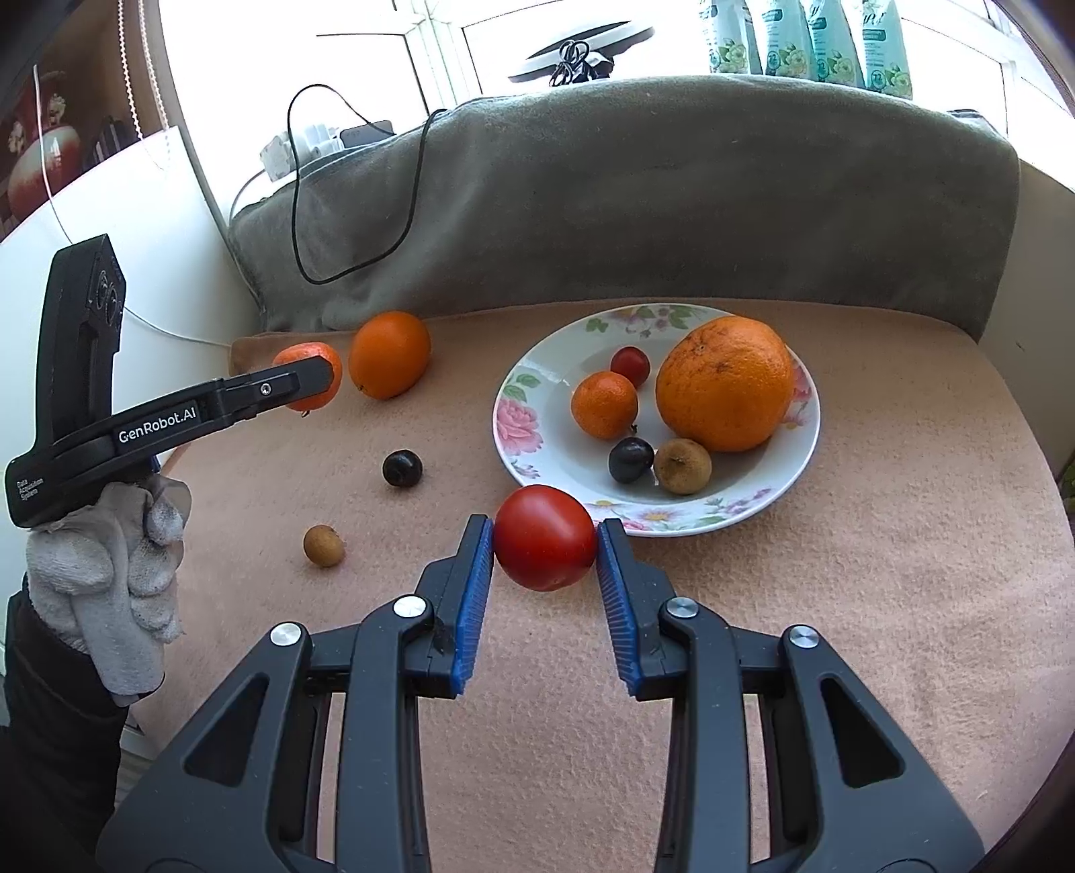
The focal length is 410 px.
- With the origin at the red tomato located at (543, 532) and x increasing to the right in the image, is the small brown fruit located at (322, 544)'s x coordinate negative or positive?
[A] positive
[B] negative
- B
- Suppose the lens is sharp at the distance of the small brown fruit located at (322, 544). Is the red tomato located at (543, 532) blurry from being in front of the focus or behind the focus?
[A] in front of the focus
[B] behind the focus
- A
- If the red tomato located at (543, 532) tows the small brown fruit located at (322, 544) behind it, which way is the pair heading in the image, right or left?
[A] right
[B] left
- A
